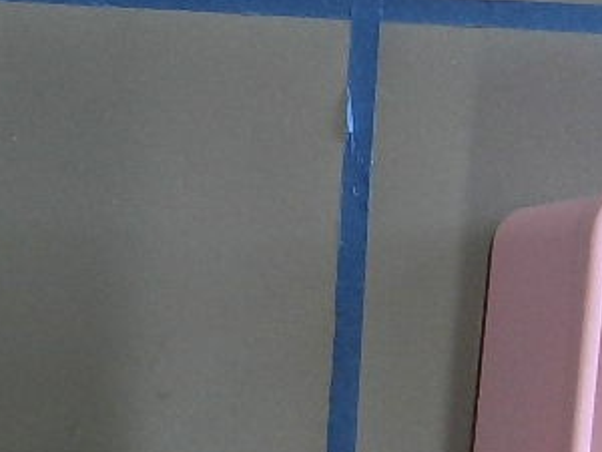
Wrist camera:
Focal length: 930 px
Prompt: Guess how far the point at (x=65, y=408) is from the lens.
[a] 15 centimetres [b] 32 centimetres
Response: b

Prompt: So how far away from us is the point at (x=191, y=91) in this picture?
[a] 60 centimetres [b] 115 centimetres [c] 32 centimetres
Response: c

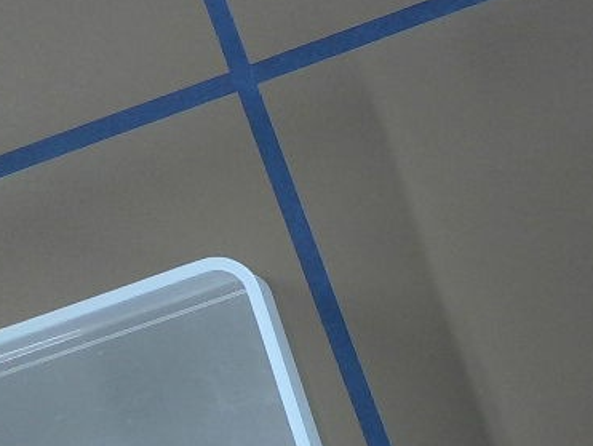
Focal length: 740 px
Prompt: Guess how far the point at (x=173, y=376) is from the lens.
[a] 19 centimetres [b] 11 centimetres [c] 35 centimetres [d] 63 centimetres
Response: c

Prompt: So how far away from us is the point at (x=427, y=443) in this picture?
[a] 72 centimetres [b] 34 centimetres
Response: b

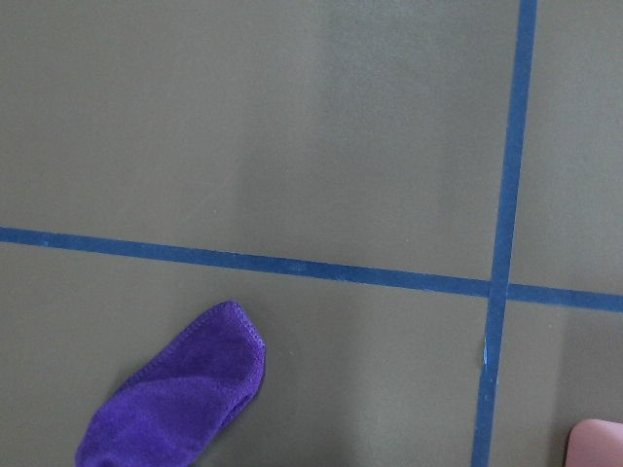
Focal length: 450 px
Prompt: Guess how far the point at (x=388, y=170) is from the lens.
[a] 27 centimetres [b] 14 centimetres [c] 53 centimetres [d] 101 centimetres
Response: a

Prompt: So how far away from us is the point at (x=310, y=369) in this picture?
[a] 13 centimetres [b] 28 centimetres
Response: b

